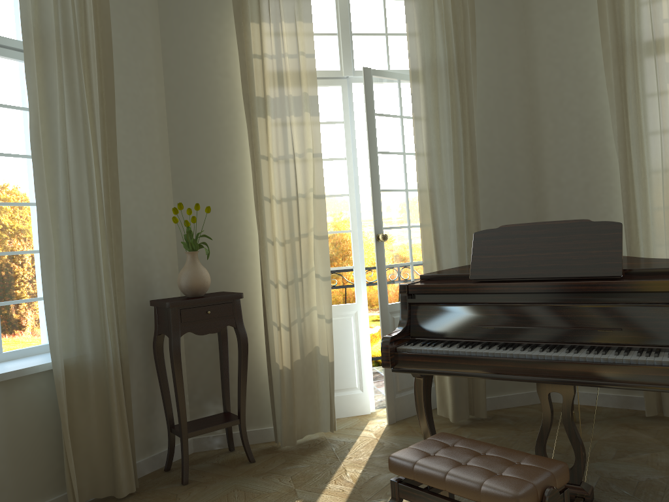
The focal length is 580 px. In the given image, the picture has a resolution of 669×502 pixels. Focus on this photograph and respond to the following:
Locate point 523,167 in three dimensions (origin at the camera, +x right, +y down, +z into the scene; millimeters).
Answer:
(1505, -668, 4610)

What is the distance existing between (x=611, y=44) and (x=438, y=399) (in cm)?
282

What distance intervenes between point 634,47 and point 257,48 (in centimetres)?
263

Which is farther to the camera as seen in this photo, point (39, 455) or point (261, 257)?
point (261, 257)

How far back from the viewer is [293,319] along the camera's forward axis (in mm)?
4056

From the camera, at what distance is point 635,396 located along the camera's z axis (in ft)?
14.1

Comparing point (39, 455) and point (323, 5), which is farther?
point (323, 5)

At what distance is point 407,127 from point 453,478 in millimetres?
3119

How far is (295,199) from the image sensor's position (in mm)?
4053

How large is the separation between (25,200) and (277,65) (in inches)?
72.3

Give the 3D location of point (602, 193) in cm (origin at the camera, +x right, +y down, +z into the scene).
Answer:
(202, -44, 437)

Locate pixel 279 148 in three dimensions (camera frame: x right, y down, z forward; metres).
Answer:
(-0.38, -0.71, 4.02)

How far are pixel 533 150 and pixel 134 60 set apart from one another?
10.00ft

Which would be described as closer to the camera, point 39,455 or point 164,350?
point 39,455

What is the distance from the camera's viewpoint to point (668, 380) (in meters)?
2.30

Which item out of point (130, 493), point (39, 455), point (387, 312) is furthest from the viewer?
point (387, 312)

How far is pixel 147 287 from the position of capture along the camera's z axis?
3.84 m

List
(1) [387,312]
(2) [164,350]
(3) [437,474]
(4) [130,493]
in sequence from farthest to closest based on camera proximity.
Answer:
(1) [387,312]
(2) [164,350]
(4) [130,493]
(3) [437,474]

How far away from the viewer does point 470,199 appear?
4307 mm

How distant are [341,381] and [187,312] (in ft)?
5.15

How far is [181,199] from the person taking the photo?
4.07 m

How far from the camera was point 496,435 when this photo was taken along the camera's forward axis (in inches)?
157

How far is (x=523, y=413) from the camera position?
174 inches
